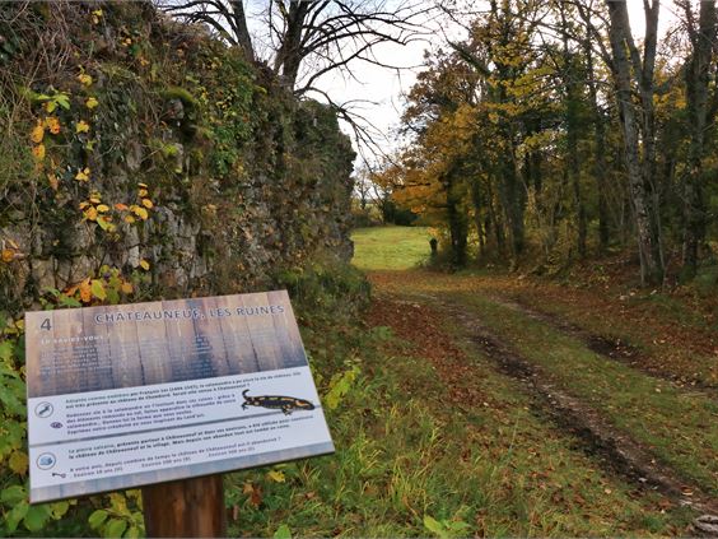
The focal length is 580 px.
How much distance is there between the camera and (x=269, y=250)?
9751 millimetres

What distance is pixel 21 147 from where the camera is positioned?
159 inches

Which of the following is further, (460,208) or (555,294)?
(460,208)

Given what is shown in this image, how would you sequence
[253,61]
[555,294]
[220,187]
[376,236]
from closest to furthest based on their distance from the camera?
[220,187] → [253,61] → [555,294] → [376,236]

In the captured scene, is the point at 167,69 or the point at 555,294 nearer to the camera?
the point at 167,69

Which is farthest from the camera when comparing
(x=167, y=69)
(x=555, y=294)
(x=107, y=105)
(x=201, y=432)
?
(x=555, y=294)

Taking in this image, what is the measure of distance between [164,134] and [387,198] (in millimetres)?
35842

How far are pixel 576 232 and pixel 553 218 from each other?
1341 mm

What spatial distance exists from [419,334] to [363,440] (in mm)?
6323

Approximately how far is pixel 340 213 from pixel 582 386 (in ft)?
29.9

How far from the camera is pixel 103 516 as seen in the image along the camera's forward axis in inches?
123

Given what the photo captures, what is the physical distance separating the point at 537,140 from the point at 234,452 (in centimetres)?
2048

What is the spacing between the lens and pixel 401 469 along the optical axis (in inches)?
202

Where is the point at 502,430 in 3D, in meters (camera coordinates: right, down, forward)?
(1.75, 1.96, 7.13)

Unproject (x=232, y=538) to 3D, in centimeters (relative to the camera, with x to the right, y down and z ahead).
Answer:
(-82, 174, 380)

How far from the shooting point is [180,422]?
2635 millimetres

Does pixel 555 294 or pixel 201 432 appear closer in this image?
pixel 201 432

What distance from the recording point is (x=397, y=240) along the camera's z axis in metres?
45.7

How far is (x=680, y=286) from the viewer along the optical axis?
44.0 ft

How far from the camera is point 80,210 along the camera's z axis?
4531 mm

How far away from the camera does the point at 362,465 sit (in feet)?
16.2

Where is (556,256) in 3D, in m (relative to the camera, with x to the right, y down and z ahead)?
(7.37, -0.47, 21.73)

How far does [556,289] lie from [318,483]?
15019 mm
